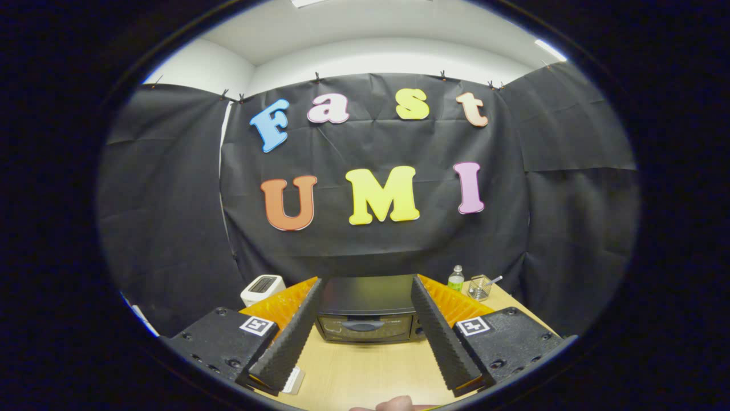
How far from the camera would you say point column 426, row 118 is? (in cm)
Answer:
93.0 cm
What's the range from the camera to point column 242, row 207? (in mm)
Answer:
873 mm
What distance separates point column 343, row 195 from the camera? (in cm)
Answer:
91.7 cm
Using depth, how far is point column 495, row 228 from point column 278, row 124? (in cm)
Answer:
146.9 cm
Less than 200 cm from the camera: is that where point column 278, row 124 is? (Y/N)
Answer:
Y
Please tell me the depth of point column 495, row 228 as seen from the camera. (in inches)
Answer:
35.7 in
